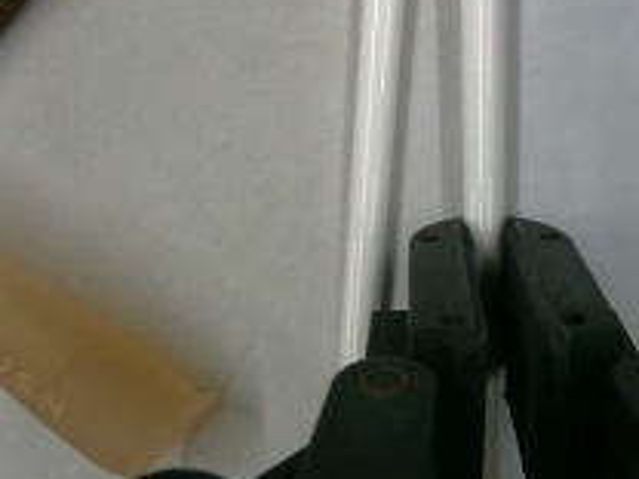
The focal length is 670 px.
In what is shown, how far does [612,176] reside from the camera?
0.335 ft

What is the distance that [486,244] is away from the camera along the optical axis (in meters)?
0.097

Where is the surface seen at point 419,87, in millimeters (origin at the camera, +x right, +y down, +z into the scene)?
(17, -26, 111)

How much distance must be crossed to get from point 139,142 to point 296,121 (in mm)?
29

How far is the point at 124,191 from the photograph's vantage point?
12.6cm

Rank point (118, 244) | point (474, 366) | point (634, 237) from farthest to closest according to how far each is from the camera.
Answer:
point (118, 244)
point (634, 237)
point (474, 366)

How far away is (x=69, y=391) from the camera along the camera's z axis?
0.110m

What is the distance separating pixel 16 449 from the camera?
0.435 feet

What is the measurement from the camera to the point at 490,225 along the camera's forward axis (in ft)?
0.323

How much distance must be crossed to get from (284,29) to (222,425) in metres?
0.070

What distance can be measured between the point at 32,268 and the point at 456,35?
8.7cm

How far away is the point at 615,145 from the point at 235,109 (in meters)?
0.065

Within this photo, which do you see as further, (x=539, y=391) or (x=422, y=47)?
(x=422, y=47)

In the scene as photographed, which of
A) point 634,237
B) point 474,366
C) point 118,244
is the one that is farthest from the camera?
point 118,244

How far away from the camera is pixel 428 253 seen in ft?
0.289

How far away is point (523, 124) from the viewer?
0.106 metres

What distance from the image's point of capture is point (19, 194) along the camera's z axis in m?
0.131

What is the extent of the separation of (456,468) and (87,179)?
8.6cm

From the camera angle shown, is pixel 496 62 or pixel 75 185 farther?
pixel 75 185

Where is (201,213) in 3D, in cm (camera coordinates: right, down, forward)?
(-2.0, -0.5, 12.2)

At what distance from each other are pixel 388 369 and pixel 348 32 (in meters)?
0.067

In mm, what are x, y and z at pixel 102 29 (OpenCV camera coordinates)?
(-38, -38, 126)
